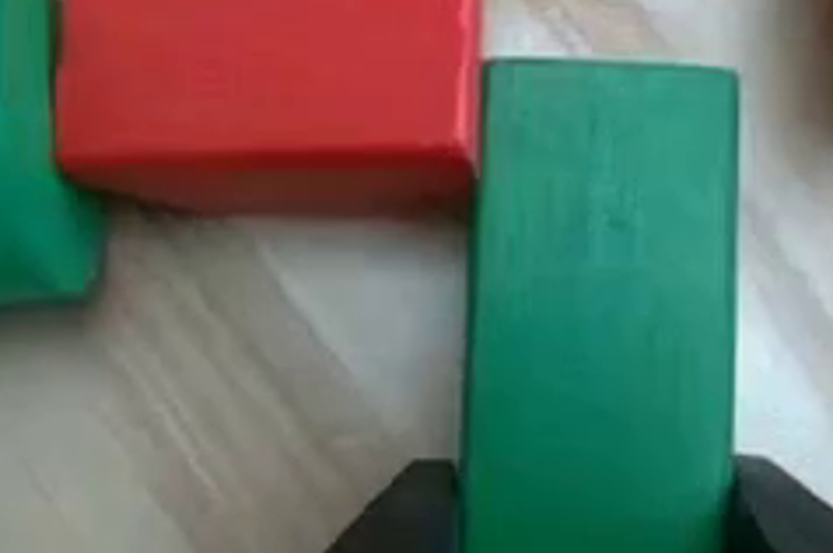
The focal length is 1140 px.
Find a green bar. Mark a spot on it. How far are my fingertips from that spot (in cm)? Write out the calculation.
Where the fingertips would meet: pixel (599, 501), depth ≈ 10.9 cm
Green bar: pixel (589, 446), depth ≈ 9.7 cm
Ahead = object depth − fingertip depth = 9.7 − 10.9 = -1.2 cm
Right of the fingertips ≈ -0.2 cm
Down from the fingertips ≈ -0.7 cm
Straight-line distance = √(ahead² + right² + down²) = √((-1.2)² + (-0.2)² + (-0.7)²) = 1.4 cm
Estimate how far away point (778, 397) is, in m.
0.111
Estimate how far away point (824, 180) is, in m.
0.114
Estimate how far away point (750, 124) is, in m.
0.115
